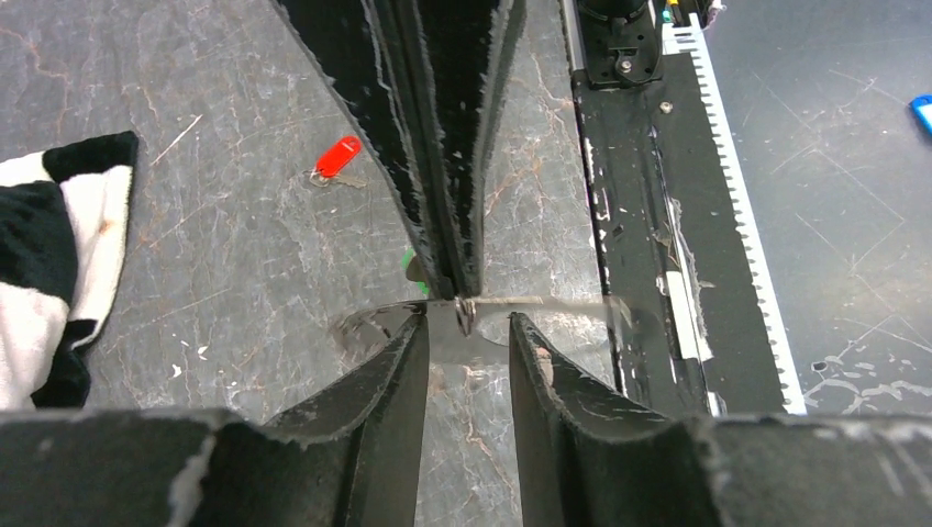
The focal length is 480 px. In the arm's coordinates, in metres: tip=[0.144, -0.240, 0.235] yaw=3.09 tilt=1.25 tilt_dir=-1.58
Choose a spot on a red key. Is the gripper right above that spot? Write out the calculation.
Red key: at (347, 147)
Where the gripper would land: (467, 323)
Error right in the image ≈ -0.141 m
Error up in the image ≈ 0.225 m
Image right, in the arm's axes = (cos(yaw), sin(yaw)) = (cos(3.09), sin(3.09)) = (-0.999, 0.052)
Image up, in the arm's axes = (-sin(yaw), cos(yaw)) = (-0.052, -0.999)
Move = error right × image right + error up × image up = -0.141 × (-0.999, 0.052) + 0.225 × (-0.052, -0.999) = (0.129, -0.232) m
Target = tip + move = (0.144, -0.240) + (0.129, -0.232) = (0.273, -0.472) m
Length of the move = √(0.129² + (-0.232)²) = 0.265 m
Lined up (within 0.02 m)? 0.265 ≥ 0.02, so no
